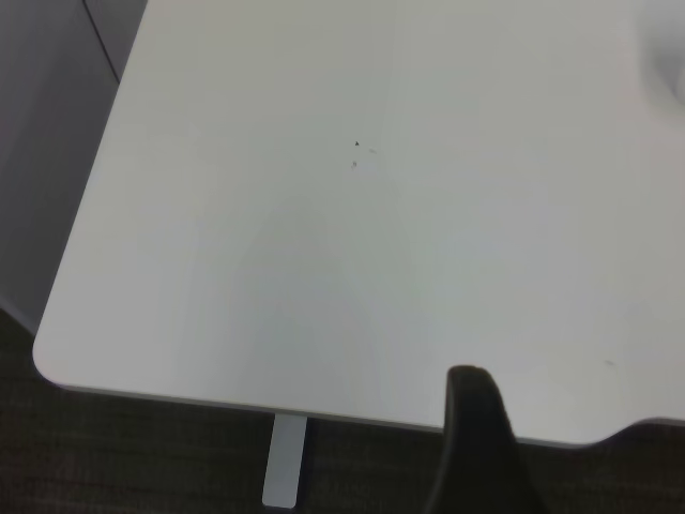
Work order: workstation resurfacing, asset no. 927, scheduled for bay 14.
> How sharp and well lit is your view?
Slightly soft and dimly lit
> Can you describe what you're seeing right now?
I'm looking down at a white tabletop with a few small dark marks on it, above a dark floor, with dark gripper fingers at the bottom edge of the view.
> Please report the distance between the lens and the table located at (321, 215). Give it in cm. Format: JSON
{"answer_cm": 54.4}
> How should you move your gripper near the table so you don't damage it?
Slowly, without scraping or hitting the surface
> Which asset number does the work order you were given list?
The work order lists asset number 927.
